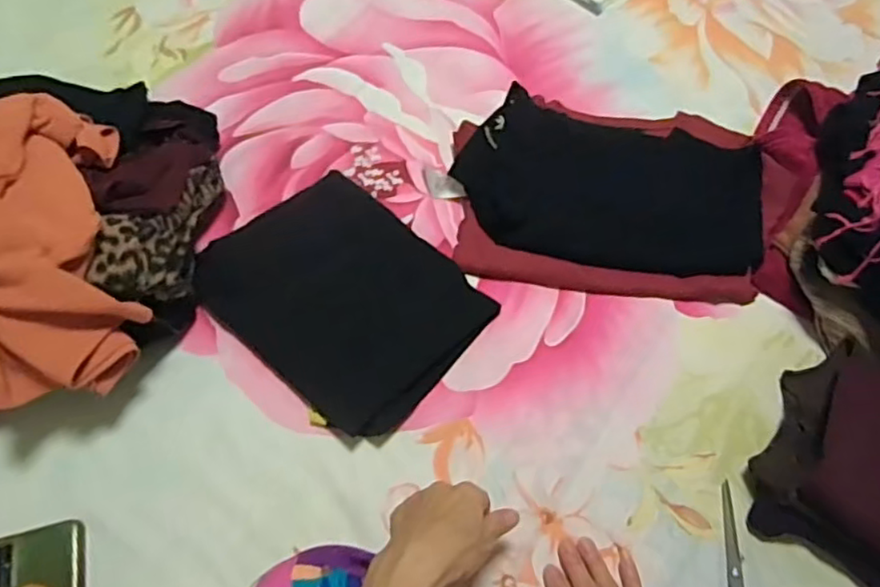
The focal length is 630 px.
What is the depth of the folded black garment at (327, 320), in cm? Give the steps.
Opposite edges: (212, 240), (406, 419)
Physical size ≈ 26.8 cm
Apparent size = √((406 - 212)² + (419 - 240)²) = 264 px
Distance from the camera = focal length × physical size / apparent size = 630 × 26.8 / 264 = 64.0 cm
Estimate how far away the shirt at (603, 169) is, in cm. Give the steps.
Opposite edges: (456, 151), (762, 232)
Physical size ≈ 35.2 cm
Apparent size = √((762 - 456)² + (232 - 151)²) = 317 px
Distance from the camera = focal length × physical size / apparent size = 630 × 35.2 / 317 = 70.0 cm
